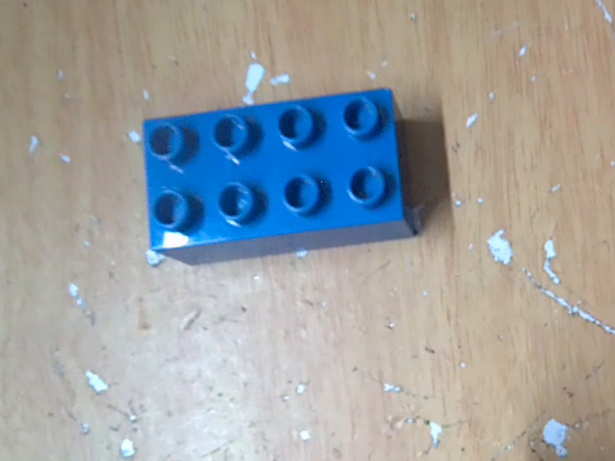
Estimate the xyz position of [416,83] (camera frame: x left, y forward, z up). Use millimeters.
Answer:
(-31, 177, 37)

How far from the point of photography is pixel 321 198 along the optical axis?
15.7 cm

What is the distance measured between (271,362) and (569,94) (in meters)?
0.10

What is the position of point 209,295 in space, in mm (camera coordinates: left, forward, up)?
(24, 183, -18)

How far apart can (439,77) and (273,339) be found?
80mm

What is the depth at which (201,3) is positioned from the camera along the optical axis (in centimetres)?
20.1

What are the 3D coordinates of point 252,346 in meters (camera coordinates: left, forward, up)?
(0.013, 0.176, -0.030)

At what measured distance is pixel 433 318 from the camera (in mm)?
163

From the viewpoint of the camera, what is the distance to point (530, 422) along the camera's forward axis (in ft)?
0.49

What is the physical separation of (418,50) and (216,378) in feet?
0.33

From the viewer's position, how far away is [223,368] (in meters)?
0.18

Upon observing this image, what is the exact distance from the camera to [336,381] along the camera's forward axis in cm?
16.7

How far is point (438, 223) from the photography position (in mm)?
167

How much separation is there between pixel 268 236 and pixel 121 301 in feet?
0.17

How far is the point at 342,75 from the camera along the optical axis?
0.604ft

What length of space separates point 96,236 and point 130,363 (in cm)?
3.4

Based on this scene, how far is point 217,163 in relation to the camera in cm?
16.8
